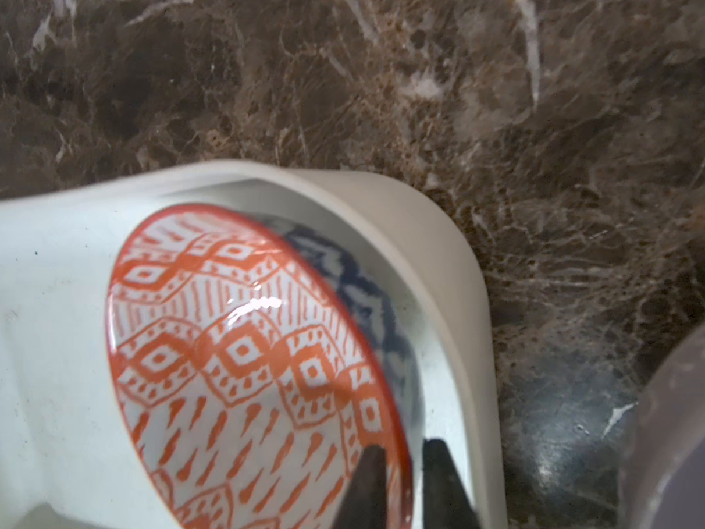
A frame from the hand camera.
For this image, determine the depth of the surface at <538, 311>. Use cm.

13.1 cm

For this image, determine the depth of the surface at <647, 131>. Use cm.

10.4 cm

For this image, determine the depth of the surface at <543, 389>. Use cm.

13.7 cm

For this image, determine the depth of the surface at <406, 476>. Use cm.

8.9 cm

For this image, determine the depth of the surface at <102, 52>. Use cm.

20.0 cm

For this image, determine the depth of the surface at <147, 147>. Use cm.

20.0 cm

